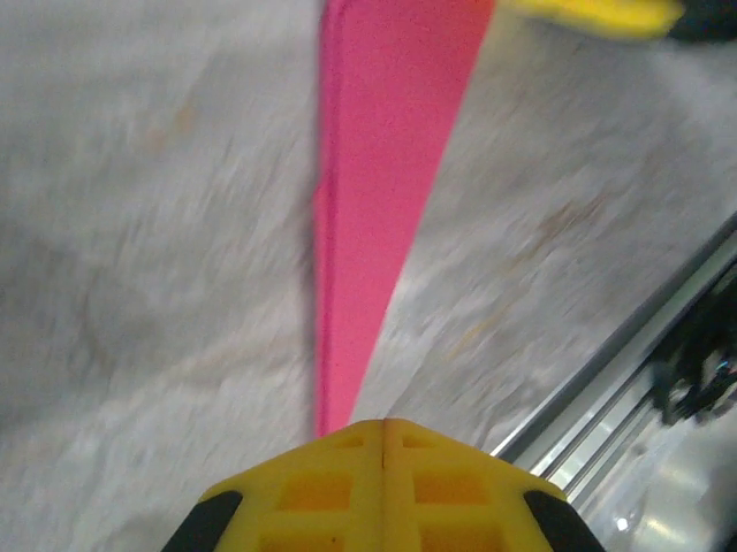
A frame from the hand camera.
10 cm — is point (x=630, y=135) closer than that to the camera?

no

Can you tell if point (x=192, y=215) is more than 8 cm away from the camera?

yes

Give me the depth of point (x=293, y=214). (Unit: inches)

4.8 in

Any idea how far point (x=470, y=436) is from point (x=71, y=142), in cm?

17.1 cm

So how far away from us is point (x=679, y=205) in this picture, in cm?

26.0 cm

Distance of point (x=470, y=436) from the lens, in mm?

191 mm

